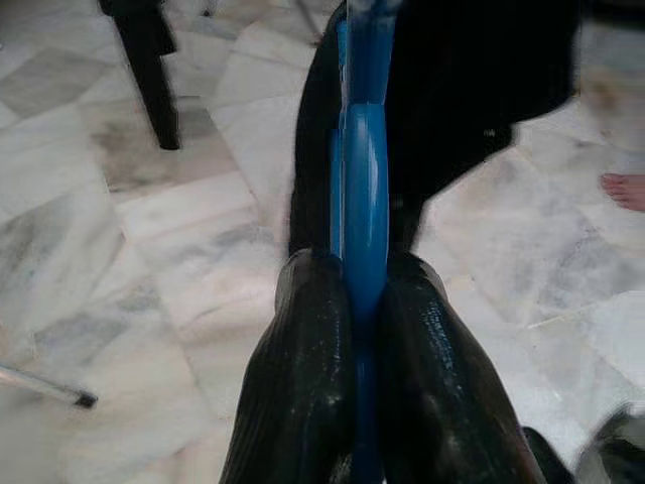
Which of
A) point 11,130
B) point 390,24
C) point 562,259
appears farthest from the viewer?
point 11,130

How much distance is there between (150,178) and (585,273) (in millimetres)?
1006

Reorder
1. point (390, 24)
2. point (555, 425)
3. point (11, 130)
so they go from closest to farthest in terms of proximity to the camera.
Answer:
1. point (390, 24)
2. point (555, 425)
3. point (11, 130)

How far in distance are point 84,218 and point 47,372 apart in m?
0.340

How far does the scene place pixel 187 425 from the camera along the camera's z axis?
0.740 metres

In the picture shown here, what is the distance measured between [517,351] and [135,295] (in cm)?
78.2

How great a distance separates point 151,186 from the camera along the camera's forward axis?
96.2cm

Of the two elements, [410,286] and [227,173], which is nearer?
[410,286]

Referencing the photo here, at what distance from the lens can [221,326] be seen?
2.681ft

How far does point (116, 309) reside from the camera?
83.4cm

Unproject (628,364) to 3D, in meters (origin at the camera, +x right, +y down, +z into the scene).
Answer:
(0.579, 0.239, 0.786)

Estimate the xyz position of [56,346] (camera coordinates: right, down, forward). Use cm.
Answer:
(-54.4, 21.0, 80.5)

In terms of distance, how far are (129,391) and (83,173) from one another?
546 millimetres

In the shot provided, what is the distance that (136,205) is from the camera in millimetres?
940

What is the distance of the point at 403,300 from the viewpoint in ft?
0.230

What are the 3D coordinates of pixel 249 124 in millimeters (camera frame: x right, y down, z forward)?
(-204, -298, 1040)

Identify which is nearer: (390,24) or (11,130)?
(390,24)

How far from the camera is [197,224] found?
0.914 meters

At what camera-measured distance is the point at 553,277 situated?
0.869 metres

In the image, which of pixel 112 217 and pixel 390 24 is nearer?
pixel 390 24

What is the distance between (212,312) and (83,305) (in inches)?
10.77

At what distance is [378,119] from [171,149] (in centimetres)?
100.0

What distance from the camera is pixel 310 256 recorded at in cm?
8.5
